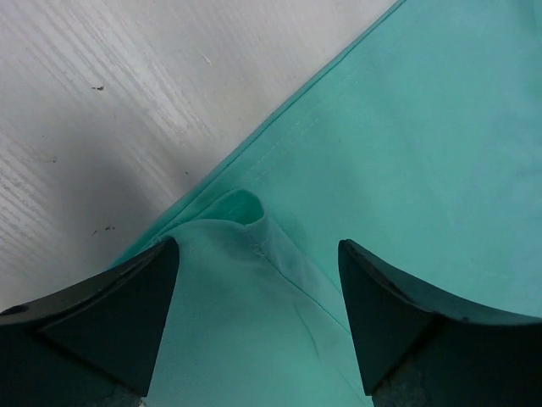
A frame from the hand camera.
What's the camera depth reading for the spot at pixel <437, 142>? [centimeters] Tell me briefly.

Close to 21.1 cm.

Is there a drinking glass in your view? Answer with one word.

No

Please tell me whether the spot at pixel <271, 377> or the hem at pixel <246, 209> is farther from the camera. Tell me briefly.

The spot at pixel <271, 377>.

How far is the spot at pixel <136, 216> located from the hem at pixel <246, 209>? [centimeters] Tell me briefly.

I get 5.1 cm.

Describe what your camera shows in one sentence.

Two dark gripper fingers are positioned over a folded teal cloth lying on a pale, streaked surface.

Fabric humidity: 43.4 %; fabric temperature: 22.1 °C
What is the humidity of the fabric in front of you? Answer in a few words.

43.4 %

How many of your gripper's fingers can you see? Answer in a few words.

Two fingers

